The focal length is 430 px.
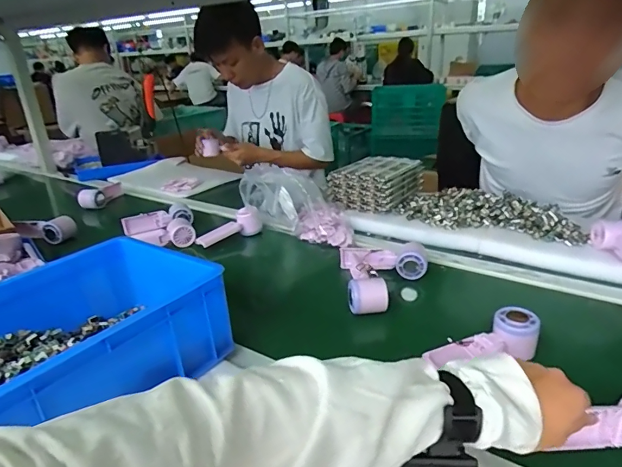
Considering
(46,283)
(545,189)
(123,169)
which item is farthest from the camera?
(123,169)

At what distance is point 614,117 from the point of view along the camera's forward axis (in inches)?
32.06

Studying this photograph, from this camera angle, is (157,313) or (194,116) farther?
(194,116)

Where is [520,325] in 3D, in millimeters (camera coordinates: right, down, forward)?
(280, 123, 568)

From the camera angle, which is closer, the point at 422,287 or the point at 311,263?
the point at 311,263

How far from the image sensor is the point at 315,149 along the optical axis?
57.52 inches

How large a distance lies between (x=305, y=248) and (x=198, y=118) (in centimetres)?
194.1

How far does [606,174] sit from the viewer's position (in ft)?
2.88

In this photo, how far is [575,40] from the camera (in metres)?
0.71

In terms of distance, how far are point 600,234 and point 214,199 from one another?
3.265 ft

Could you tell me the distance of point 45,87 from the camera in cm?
228.3

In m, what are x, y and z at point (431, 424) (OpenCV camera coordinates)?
(0.096, 0.153, 0.339)

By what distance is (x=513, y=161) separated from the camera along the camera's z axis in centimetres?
97.8

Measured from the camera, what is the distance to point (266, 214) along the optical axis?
1049 mm

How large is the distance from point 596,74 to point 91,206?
1.21 m

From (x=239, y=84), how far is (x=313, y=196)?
22.70 inches

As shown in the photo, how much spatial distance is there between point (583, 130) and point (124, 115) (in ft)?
6.12

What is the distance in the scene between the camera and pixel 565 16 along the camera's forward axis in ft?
2.27

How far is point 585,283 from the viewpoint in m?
0.73

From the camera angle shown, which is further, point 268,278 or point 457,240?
point 268,278

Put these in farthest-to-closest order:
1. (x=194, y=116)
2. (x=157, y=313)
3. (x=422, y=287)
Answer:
(x=194, y=116)
(x=422, y=287)
(x=157, y=313)

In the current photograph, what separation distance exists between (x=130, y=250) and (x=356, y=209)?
21.90 inches

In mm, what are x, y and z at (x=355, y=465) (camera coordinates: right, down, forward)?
(32, 166, 305)
